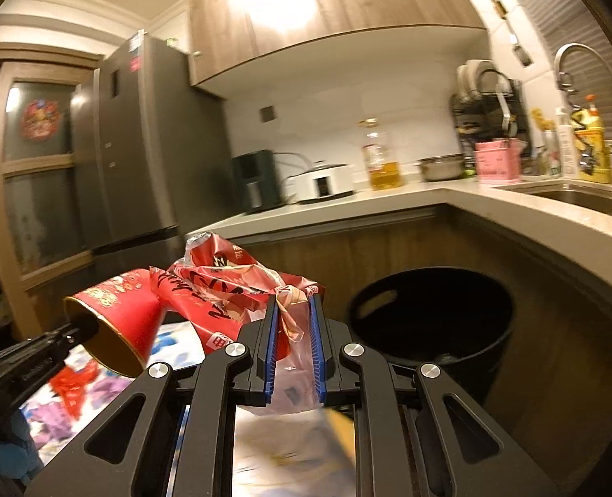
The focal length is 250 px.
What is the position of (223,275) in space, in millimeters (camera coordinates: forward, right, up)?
(145, -49, -17)

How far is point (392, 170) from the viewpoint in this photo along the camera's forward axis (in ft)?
3.455

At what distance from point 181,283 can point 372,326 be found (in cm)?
31.5

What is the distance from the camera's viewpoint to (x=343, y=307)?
3.009 feet

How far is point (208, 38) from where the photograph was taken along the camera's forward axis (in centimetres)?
88.7

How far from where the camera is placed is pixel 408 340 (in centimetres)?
39.3

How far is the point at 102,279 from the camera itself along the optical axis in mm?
1043

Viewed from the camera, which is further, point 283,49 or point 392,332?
point 283,49

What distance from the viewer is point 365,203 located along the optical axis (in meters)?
0.786

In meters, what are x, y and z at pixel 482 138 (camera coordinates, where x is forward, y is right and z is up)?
(0.942, 0.905, 0.541)

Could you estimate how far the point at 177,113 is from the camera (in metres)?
0.916

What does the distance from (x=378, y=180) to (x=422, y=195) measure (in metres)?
0.380

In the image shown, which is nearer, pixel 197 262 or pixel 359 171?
pixel 197 262

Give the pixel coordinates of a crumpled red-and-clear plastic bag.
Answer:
(230, 283)

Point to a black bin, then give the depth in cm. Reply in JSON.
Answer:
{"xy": [432, 312], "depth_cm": 38.0}

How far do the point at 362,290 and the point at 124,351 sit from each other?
31.1 centimetres

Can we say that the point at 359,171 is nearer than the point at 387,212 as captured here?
No

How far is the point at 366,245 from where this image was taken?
0.837 meters

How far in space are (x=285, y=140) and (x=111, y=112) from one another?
957 mm
